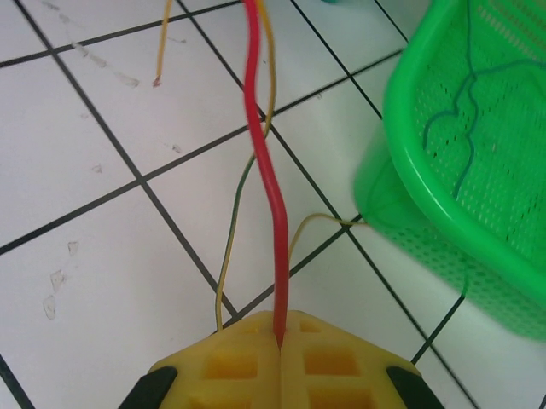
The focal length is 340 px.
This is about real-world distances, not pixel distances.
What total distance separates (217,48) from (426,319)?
254 mm

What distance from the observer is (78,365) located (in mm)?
163

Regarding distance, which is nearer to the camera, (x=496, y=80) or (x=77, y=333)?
(x=77, y=333)

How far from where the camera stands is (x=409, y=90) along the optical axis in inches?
6.46

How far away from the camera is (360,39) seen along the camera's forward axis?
31.6 cm

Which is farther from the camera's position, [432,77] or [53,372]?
[432,77]

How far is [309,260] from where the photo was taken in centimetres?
22.4

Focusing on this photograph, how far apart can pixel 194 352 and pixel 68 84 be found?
0.203m

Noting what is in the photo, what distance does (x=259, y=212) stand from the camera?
0.223 meters

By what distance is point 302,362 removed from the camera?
6.6 centimetres

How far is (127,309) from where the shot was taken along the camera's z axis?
178 millimetres

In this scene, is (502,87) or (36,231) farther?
(502,87)

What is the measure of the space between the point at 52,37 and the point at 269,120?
14.7cm

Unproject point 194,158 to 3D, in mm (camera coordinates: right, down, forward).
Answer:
(-51, -32, 219)

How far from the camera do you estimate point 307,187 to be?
9.55 inches

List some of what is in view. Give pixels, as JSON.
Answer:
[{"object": "green-and-yellow cable", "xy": [229, 250]}, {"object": "tan cable", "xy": [163, 47]}, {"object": "red cable", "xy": [265, 170]}]

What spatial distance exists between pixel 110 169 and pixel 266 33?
164 mm

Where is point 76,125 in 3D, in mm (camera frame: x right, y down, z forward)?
(-117, -49, 199)
